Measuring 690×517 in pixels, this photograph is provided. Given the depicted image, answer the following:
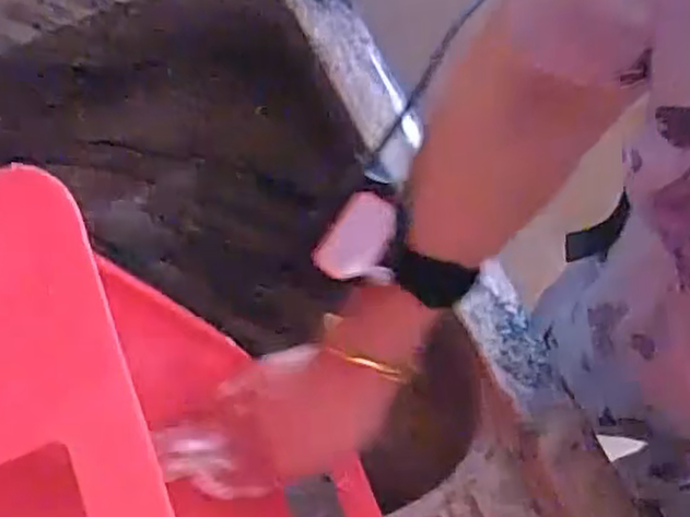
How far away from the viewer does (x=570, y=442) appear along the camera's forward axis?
486 mm

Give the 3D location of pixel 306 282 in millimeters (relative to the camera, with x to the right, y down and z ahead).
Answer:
(-41, 28, 833)

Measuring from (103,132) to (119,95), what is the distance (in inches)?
1.59

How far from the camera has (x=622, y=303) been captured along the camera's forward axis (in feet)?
1.633

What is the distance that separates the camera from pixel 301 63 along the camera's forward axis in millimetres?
690

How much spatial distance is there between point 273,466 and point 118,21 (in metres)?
0.365

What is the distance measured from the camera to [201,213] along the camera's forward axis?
0.774 meters

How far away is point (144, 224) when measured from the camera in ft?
2.505

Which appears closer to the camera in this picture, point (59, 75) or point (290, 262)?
point (59, 75)

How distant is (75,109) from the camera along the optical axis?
673mm

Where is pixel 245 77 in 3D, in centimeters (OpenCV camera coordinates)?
(-8.6, -15.4, 68.9)

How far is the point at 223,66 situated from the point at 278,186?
0.454ft

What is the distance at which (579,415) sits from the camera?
1.608ft

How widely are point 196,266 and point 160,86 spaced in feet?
0.639

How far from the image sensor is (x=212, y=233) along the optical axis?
78.7 centimetres

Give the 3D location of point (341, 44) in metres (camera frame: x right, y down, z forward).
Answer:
(-0.002, -0.155, 0.590)

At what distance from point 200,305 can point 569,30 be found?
576mm

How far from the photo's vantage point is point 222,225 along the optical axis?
2.577 feet

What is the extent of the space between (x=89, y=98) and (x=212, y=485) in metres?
0.349
